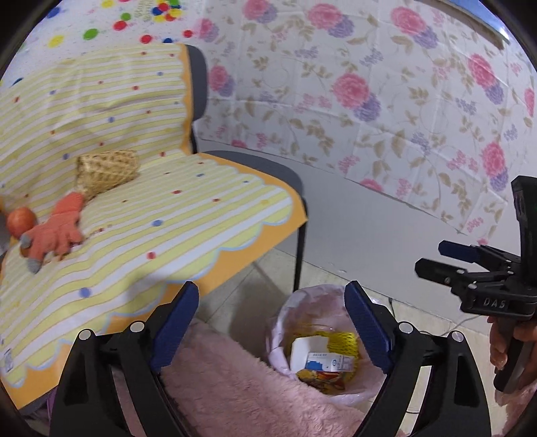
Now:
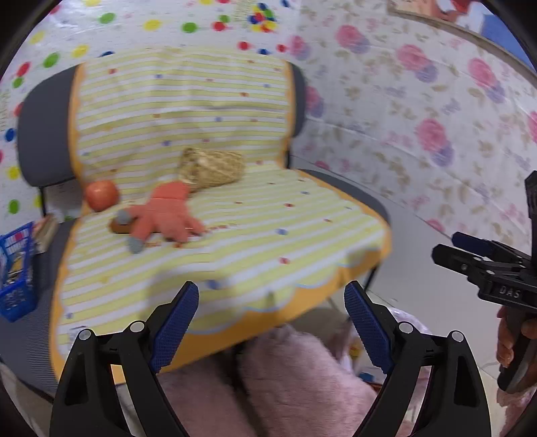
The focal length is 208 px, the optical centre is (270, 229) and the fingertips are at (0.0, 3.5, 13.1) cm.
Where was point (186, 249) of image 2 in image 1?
[66, 260]
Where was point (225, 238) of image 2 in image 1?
[99, 242]
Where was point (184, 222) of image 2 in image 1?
[65, 234]
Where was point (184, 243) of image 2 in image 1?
[66, 255]
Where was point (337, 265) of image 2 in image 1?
[218, 248]
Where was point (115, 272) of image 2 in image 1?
[23, 294]
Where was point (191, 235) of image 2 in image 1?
[73, 245]
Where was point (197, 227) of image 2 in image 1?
[75, 236]
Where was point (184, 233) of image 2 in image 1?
[62, 245]
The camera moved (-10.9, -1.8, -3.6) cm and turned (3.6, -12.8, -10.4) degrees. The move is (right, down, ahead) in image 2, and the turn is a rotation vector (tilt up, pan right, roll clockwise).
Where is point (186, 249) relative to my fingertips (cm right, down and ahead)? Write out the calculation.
Match in image 1: (66, 260)
Lens distortion: too large to triangulate
Depth by eye ~ 24.6 cm
Right of the camera ~ -10.6 cm
Down from the camera ~ 2.6 cm
Offset = (right, down, depth) - fingertips = (-10.6, 2.6, 24.6) - (0.0, 3.5, 13.1) = (-10.6, -0.9, 11.5) cm
Between the fingers? no
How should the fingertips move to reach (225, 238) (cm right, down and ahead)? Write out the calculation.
Match in image 1: (99, 242)
Lens distortion: too large to triangulate
Depth by eye ~ 27.6 cm
Right of the camera ~ -6.1 cm
Down from the camera ~ 1.3 cm
Offset = (right, down, depth) - fingertips = (-6.1, 1.3, 27.6) - (0.0, 3.5, 13.1) = (-6.1, -2.2, 14.5) cm
Between the fingers? no
